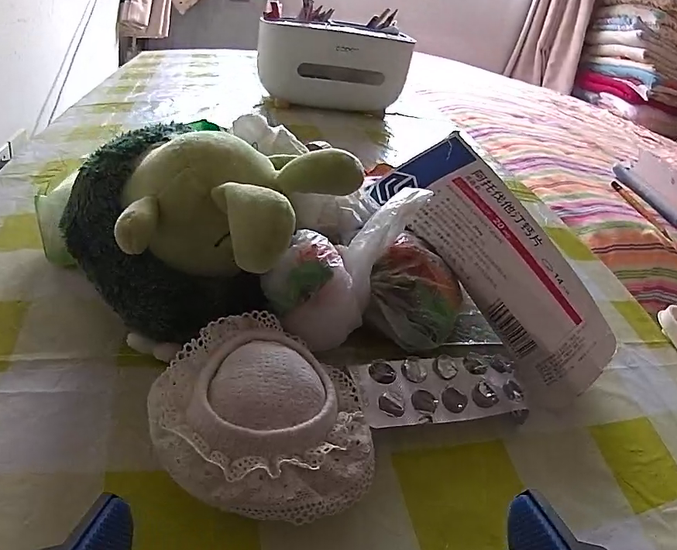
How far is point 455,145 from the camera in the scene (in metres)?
0.27

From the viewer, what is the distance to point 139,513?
14.1cm

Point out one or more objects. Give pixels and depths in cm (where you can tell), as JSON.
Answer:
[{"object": "used silver blister pack", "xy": [440, 390], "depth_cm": 19.8}, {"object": "striped cover", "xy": [586, 172], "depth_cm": 64.3}, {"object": "lace-trimmed cap", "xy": [262, 421]}, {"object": "white tissue box organiser", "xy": [335, 60], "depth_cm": 56.5}, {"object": "green plush toy", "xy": [176, 227], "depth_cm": 16.9}]

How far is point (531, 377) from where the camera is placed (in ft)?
0.73

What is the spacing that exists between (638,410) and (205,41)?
2229 mm

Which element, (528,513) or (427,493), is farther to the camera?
(427,493)

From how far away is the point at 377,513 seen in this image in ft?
0.52

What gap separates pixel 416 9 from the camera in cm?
259.1

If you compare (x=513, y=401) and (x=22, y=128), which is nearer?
(x=513, y=401)

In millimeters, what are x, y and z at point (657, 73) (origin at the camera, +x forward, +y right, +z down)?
(2100, 1780, -1245)

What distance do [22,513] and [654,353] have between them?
382mm

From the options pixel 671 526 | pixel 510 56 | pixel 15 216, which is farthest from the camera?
pixel 510 56

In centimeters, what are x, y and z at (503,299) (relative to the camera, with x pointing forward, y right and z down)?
(22.4, 8.1, 1.0)

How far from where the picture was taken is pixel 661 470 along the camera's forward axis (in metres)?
0.20

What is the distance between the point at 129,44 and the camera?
5.498 ft

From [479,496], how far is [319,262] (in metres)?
0.12

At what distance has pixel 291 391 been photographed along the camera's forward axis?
152 millimetres

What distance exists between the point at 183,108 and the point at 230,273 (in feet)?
1.49
